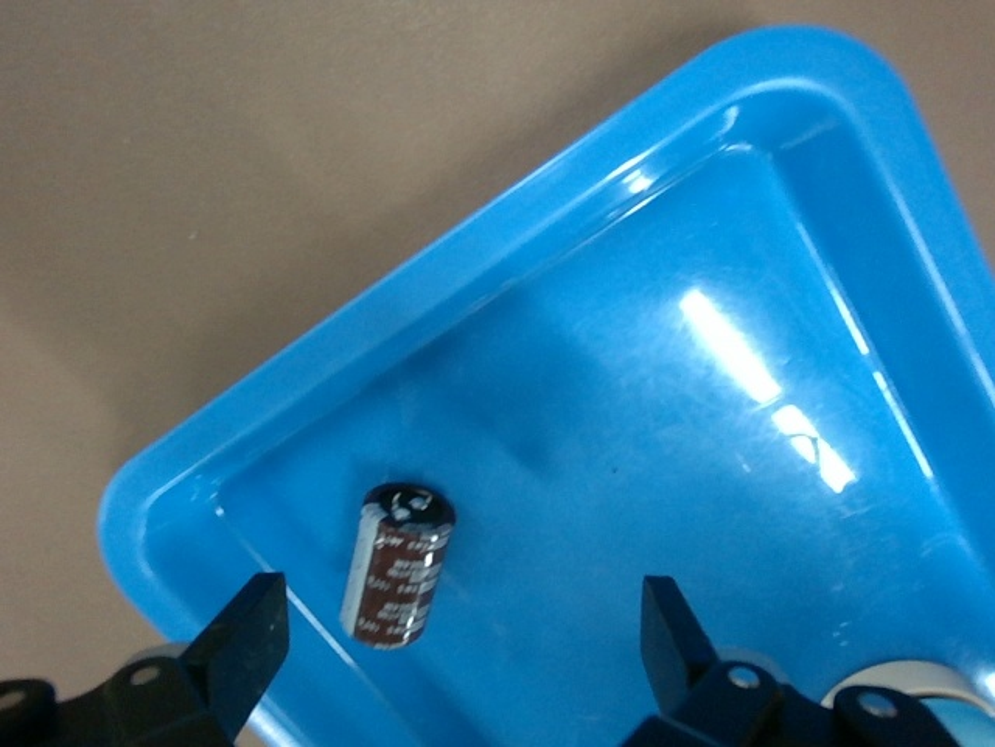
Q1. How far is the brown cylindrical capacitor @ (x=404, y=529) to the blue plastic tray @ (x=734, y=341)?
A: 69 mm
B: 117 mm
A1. B

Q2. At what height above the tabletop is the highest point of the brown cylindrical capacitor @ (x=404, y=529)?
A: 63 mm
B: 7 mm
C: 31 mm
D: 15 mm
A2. C

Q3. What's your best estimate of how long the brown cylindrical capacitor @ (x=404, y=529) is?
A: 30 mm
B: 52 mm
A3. B

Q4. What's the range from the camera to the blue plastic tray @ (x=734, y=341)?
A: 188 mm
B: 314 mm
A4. A

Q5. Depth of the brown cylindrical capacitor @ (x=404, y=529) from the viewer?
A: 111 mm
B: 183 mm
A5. B

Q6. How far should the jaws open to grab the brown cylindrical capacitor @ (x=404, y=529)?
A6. 27 mm

